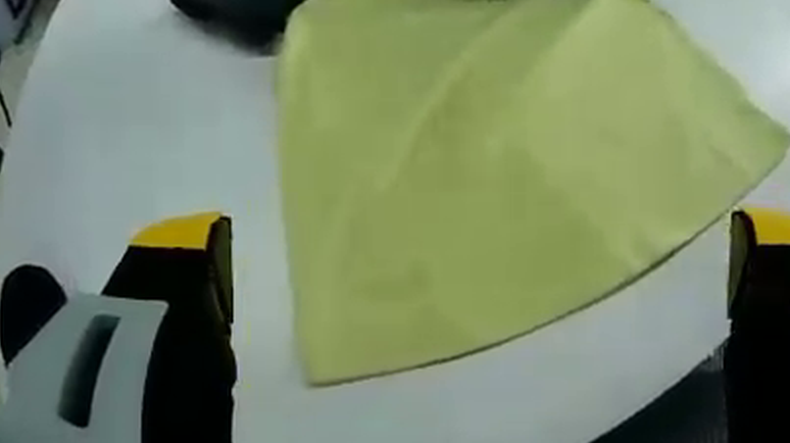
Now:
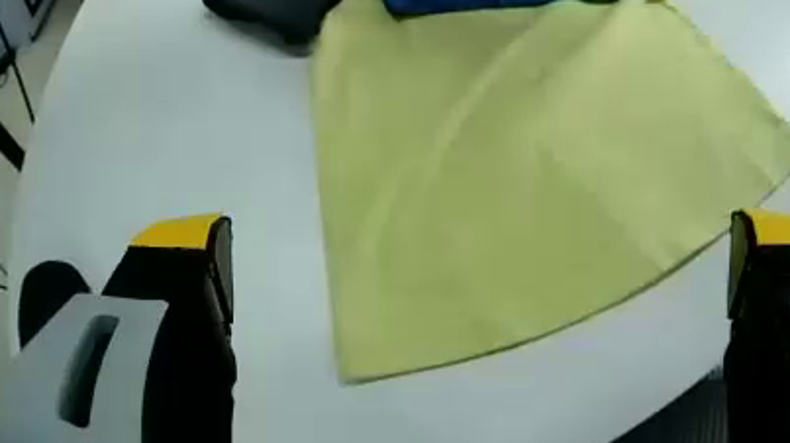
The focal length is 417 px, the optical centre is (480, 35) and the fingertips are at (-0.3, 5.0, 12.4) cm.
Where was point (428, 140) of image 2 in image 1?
[394, 139]
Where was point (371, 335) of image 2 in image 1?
[336, 338]
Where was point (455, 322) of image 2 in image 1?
[423, 324]
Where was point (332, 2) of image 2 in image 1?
out of view
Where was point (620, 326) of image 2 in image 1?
[591, 328]
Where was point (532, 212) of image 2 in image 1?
[499, 212]
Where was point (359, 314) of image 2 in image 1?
[324, 317]
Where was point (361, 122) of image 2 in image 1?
[325, 121]
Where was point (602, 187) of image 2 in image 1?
[574, 186]
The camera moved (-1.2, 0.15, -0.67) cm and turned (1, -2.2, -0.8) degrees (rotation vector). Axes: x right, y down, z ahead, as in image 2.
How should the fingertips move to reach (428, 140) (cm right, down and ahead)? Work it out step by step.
In image 1: (394, 139)
Lens distortion: too large to triangulate
Depth by eye ≈ 24.5 cm
Right of the camera ≈ -3.1 cm
Down from the camera ≈ 6.4 cm
Offset = (right, down, depth) - fingertips = (-3.1, 6.4, 24.5) - (-0.3, 5.0, 12.4) = (-2.8, 1.4, 12.1) cm
Would closing now pinch that exact spot? no
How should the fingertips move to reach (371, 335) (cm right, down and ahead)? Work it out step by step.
In image 1: (336, 338)
Lens distortion: too large to triangulate
Depth by eye ≈ 15.0 cm
Right of the camera ≈ -5.0 cm
Down from the camera ≈ 13.8 cm
Offset = (right, down, depth) - fingertips = (-5.0, 13.8, 15.0) - (-0.3, 5.0, 12.4) = (-4.7, 8.8, 2.6) cm
Would closing now pinch that exact spot? no
